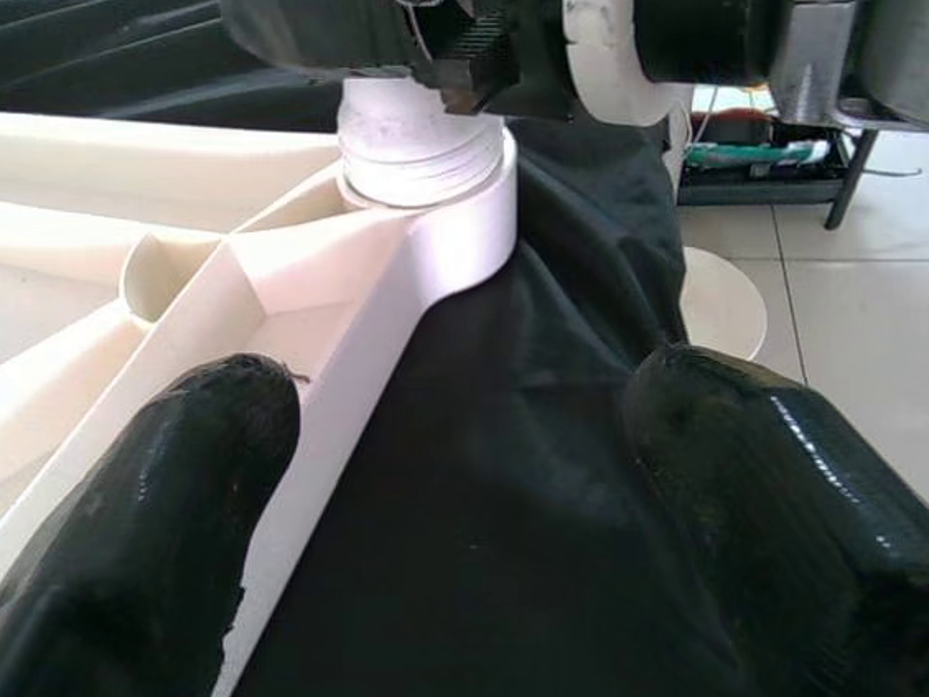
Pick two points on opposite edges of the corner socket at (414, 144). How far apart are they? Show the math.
Actual span ≈ 4.9 cm
Endpoints: (338, 144), (503, 144)
Span in the image = 503 - 338 = 165 px
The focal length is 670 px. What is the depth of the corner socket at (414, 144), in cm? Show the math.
Distance = focal length · actual span / span in the image = 670 · 4.9 / 165 = 19.9 cm
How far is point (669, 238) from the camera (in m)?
0.21
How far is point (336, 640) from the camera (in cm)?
15.8
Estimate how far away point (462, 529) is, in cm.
16.7
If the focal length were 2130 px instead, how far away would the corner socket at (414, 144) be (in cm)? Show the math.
Distance = focal length · actual span / span in the image = 2130 · 4.9 / 165 = 63.3 cm
